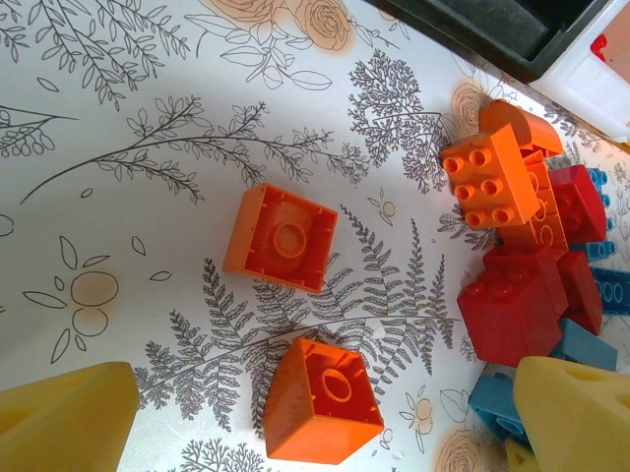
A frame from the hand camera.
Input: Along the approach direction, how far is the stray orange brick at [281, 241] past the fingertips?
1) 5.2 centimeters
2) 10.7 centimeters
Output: 1
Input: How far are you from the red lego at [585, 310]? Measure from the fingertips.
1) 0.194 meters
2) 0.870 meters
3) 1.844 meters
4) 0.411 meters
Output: 1
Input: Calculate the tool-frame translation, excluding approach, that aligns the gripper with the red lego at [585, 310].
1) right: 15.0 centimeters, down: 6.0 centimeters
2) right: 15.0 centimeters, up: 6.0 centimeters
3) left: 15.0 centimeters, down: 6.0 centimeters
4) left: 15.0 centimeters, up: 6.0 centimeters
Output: 1
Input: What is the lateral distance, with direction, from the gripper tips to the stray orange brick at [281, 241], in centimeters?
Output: Left: 1.5 centimeters.
